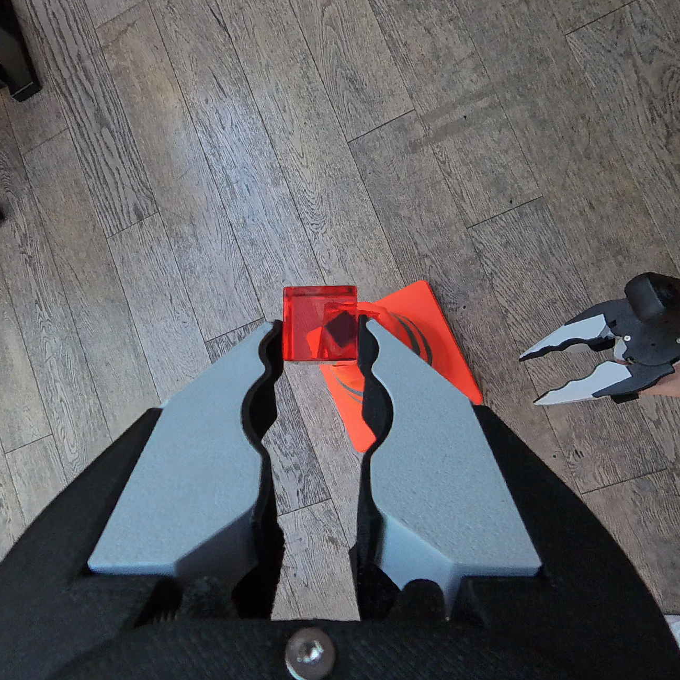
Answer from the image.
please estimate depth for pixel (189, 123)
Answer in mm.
1081 millimetres
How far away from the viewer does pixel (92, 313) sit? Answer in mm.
1088 millimetres
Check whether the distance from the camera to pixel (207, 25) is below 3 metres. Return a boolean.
true
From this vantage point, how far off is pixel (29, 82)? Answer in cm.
113.1 centimetres
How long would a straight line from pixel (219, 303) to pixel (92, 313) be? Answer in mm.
363 millimetres
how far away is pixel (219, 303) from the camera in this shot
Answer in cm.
103.0 centimetres
